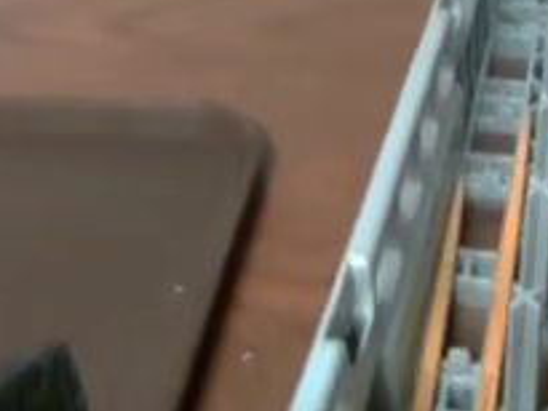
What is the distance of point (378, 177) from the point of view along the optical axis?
0.305 meters

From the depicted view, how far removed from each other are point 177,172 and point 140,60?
0.383 ft

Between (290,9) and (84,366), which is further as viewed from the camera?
(290,9)

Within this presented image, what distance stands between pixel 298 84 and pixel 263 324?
179 millimetres

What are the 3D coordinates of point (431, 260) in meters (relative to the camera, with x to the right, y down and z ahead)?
(0.066, 0.023, 0.364)

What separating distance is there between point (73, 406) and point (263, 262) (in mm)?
320

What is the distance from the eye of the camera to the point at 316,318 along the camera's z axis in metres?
0.396

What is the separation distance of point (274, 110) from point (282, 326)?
0.510 feet

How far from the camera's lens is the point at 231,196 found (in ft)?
1.509

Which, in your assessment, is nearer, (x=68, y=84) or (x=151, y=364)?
(x=151, y=364)

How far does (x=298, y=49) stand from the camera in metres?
0.554

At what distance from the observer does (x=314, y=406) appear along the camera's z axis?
24.4 centimetres

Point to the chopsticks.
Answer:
(493, 342)

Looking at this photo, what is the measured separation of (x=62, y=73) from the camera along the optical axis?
565 mm

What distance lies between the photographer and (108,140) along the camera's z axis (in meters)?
0.510

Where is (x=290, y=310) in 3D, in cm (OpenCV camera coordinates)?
(0.9, 4.6, 40.3)

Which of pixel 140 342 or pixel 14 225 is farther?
pixel 14 225

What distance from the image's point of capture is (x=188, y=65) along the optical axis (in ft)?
1.823
